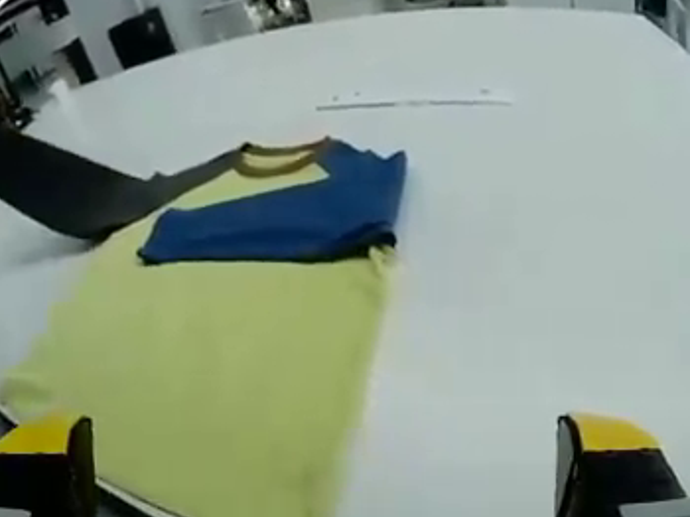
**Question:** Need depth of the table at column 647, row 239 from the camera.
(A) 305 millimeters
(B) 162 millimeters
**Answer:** A

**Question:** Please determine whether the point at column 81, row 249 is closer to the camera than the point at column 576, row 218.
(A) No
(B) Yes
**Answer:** A

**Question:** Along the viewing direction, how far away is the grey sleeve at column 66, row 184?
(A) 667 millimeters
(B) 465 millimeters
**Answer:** B

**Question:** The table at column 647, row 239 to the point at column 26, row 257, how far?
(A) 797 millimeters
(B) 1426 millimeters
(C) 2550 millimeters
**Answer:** A

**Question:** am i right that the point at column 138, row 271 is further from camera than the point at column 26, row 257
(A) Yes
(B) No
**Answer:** B

